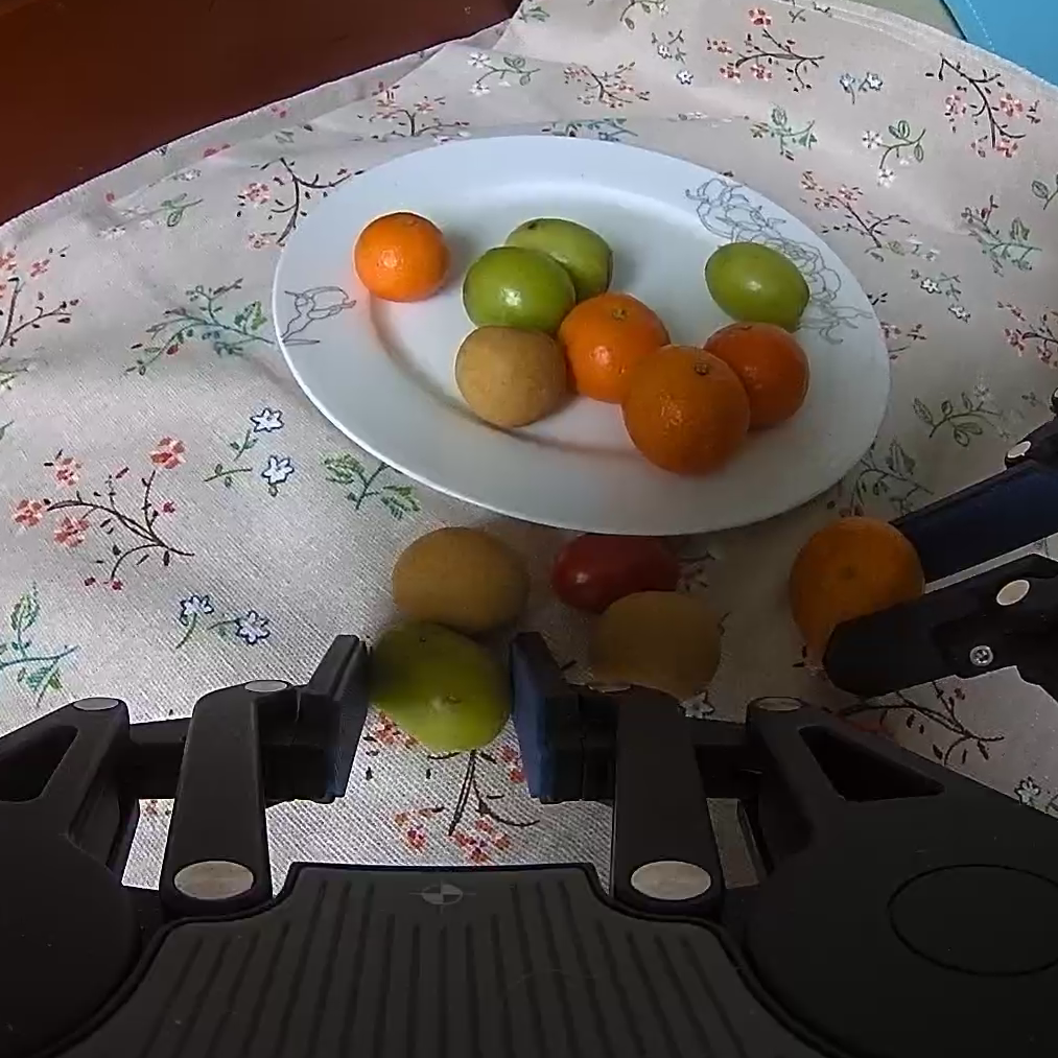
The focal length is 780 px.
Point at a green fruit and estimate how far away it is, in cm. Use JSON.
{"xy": [444, 704], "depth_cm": 14.7}
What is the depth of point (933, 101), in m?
0.283
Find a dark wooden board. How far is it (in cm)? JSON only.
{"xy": [77, 56], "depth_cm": 25.1}
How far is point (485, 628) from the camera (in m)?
0.164
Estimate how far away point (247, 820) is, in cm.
7.2
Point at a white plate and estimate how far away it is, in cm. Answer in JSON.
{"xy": [547, 184], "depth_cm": 29.7}
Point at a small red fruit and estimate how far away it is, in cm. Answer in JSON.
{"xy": [612, 568], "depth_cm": 17.4}
